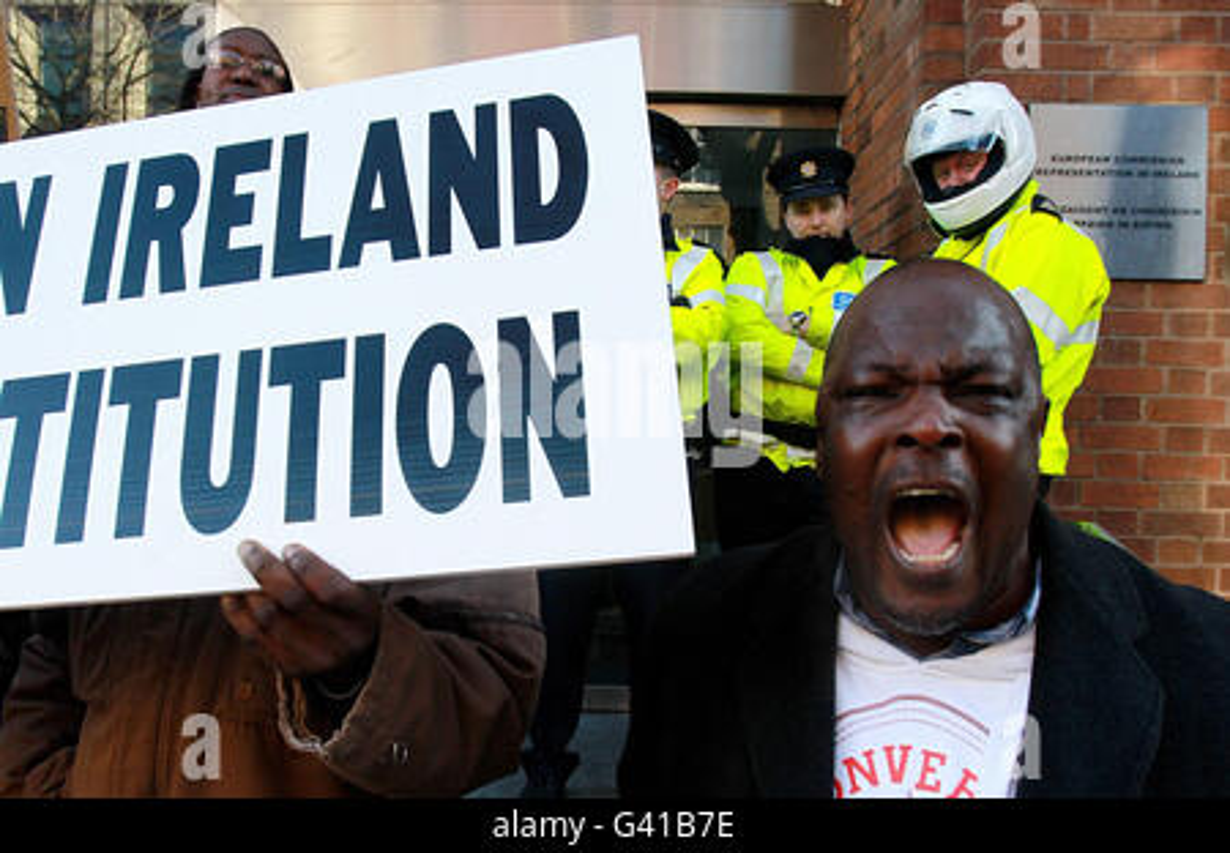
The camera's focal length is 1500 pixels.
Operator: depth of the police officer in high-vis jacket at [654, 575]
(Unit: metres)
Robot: 3.73 meters
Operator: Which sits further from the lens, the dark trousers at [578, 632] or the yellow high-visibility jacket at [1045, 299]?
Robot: The dark trousers
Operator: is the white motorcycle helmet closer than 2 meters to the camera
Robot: No
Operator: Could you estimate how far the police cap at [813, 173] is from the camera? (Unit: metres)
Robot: 4.05 meters
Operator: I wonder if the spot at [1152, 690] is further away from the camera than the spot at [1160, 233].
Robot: No
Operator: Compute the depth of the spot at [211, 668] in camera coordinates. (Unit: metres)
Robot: 2.25 meters
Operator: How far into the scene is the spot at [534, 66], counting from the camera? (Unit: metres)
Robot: 2.30 meters
